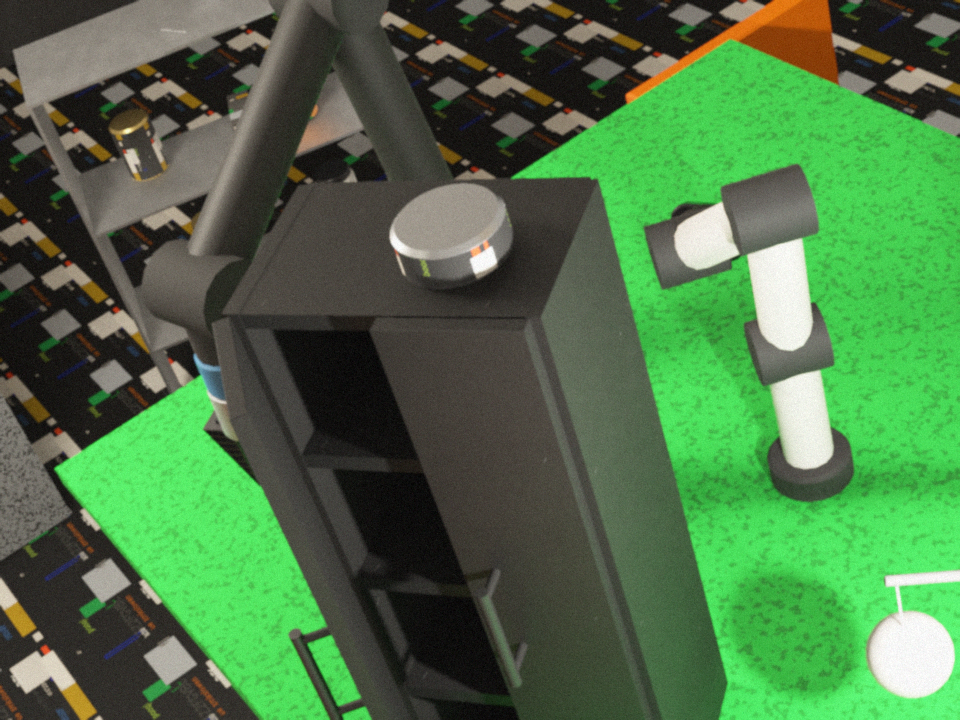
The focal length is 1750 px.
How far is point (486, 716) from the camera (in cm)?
169.3
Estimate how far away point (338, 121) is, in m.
3.114
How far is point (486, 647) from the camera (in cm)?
156.4
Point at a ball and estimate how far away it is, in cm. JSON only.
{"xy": [909, 654], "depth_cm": 132.0}
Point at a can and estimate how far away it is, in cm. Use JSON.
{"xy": [452, 236], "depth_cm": 122.2}
